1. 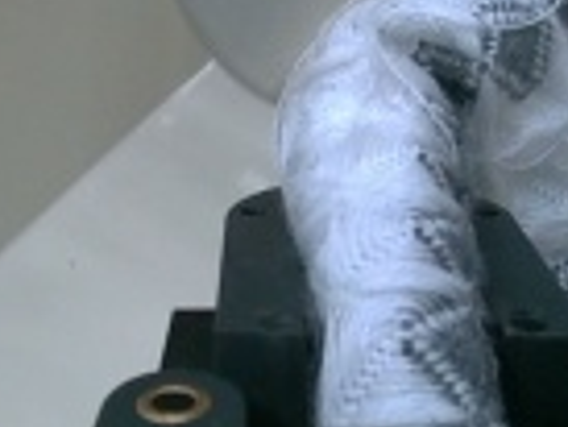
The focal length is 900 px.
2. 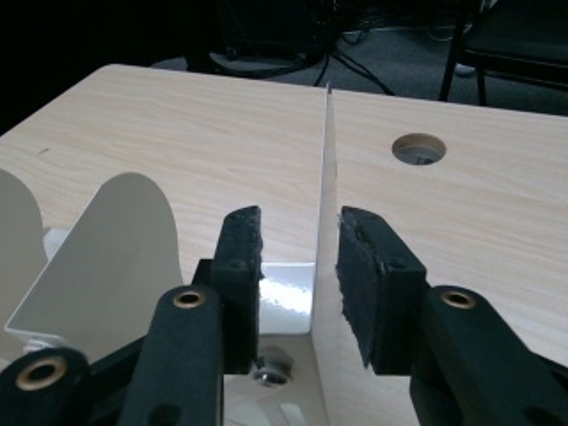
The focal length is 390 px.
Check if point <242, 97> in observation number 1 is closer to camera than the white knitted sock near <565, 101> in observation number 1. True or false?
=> false
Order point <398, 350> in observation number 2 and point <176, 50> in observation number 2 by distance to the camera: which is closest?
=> point <398, 350> in observation number 2
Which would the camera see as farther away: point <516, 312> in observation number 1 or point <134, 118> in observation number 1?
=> point <134, 118> in observation number 1
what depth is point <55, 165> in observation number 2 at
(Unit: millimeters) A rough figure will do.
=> 462
